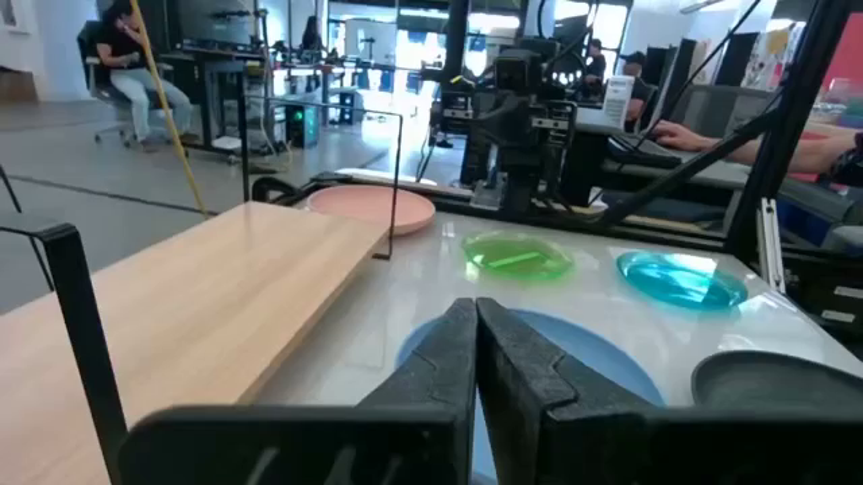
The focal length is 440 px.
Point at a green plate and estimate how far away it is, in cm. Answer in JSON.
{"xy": [510, 255], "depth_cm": 60.8}
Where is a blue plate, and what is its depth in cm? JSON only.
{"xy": [678, 278], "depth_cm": 58.3}
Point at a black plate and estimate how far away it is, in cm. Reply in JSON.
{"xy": [747, 379], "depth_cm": 37.2}
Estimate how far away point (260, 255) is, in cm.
43.8
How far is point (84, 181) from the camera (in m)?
3.07
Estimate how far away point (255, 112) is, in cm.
413.6
